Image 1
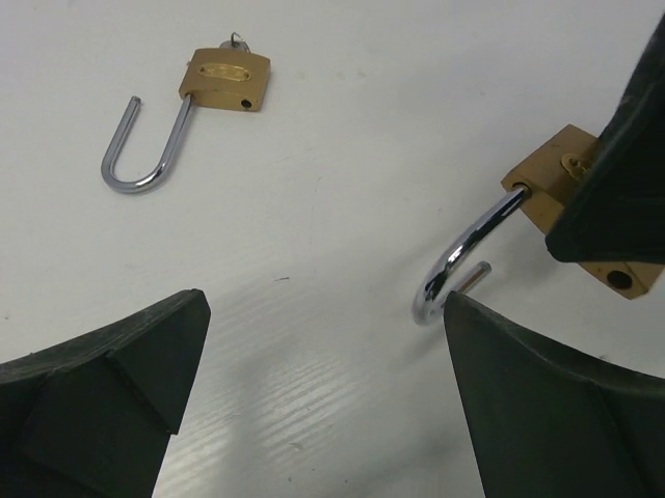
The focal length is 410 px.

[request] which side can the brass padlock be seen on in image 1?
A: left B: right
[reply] A
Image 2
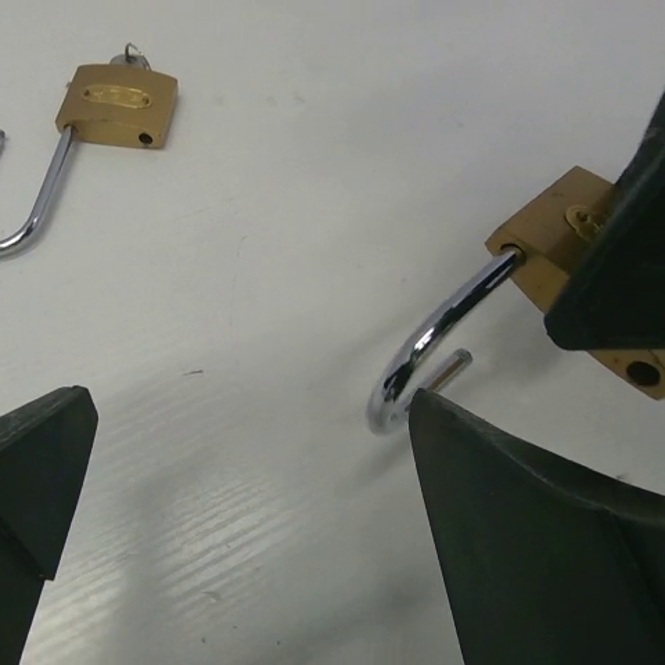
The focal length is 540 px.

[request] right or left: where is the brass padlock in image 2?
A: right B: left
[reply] B
